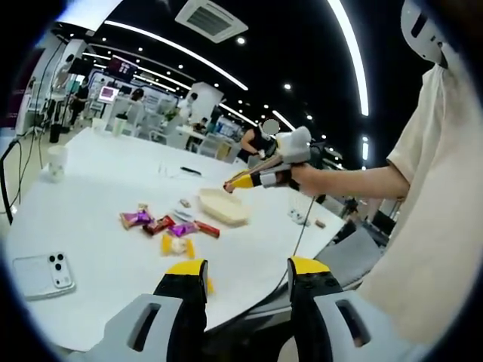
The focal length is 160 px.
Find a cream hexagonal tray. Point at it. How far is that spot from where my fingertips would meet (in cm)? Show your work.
Where the fingertips would meet: at (241, 245), depth ≈ 12.4 cm
Cream hexagonal tray: at (223, 207), depth ≈ 60.3 cm
Forward = object depth - fingertip depth = 60.3 - 12.4 = 47.9 cm
Right of the fingertips ≈ -7.7 cm
Down from the fingertips ≈ 3.6 cm
Distance = sqrt(forward^2 + right^2 + down^2) = sqrt(47.9^2 + (-7.7)^2 + 3.6^2) = 48.6 cm
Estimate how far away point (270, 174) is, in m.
0.325
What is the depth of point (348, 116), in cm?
308.3
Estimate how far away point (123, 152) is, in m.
0.588
